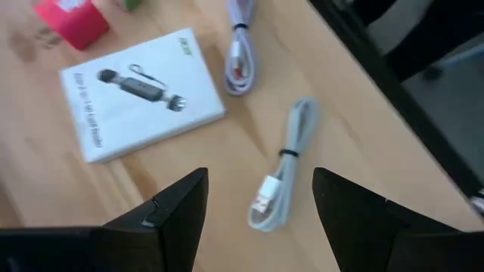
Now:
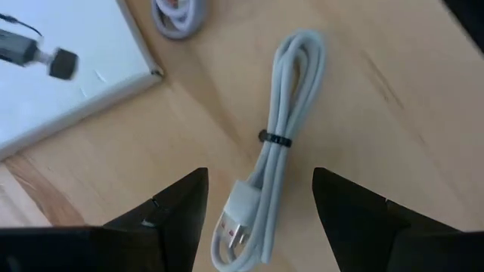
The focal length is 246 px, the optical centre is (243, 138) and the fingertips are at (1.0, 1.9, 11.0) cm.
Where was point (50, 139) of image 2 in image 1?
[152, 146]
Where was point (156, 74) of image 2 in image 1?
[225, 113]
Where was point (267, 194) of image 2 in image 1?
[285, 184]
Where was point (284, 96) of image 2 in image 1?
[296, 128]
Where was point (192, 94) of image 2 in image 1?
[241, 126]
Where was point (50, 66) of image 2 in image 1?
[168, 103]
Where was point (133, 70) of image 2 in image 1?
[212, 110]
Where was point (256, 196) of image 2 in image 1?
[279, 184]
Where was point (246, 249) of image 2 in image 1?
[272, 215]
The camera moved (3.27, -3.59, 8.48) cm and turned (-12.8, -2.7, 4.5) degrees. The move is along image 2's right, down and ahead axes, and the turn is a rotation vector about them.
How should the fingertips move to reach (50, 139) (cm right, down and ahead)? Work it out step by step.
Same point in image 1: (152, 146)
Lens distortion: small
Without the rotation = (152, 146) rotated by (12.8, 2.7, -4.5) degrees = (163, 98)
Parallax in x = 163 − 50 = 113 px
Pixels from centre = 163 − 243 = -80 px
Depth = (focal length × move right − pixels from centre × move ahead) ÷ parallax = (246 × 3.27 − (-80) × 8.48) ÷ 113 = (804.42 − (-678.4)) ÷ 113 = 1482.82 ÷ 113 = 13.1 cm
Right of the camera ≈ -10.5 cm
Down from the camera ≈ 0.1 cm
From the fingertips = (right, down, depth) − fingertips = (-10.5, 0.1, 13.1) − (1.0, 1.9, 11.0) = (-11.5, -1.8, 2.1) cm
Between the fingers? no
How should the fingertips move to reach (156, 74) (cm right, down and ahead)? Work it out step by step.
Same point in image 1: (225, 113)
Lens distortion: small
Without the rotation = (225, 113) rotated by (12.8, 2.7, -4.5) degrees = (232, 57)
Parallax in x = 232 − 156 = 76 px
Pixels from centre = 232 − 243 = -11 px
Depth = (focal length × move right − pixels from centre × move ahead) ÷ parallax = (246 × 3.27 − (-11) × 8.48) ÷ 76 = (804.42 − (-93.28)) ÷ 76 = 897.7 ÷ 76 = 11.8 cm
Right of the camera = (x − centre x) × depth ÷ focal length = (156 − 243) × 11.8 ÷ 246 = -4.2 cm
Down from the camera = (y − centre y) × depth ÷ focal length = (74 − 138) × 11.8 ÷ 246 = -3.1 cm
From the fingertips = (right, down, depth) − fingertips = (-4.2, -3.1, 11.8) − (1.0, 1.9, 11.0) = (-5.2, -5.0, 0.8) cm
Between the fingers? no
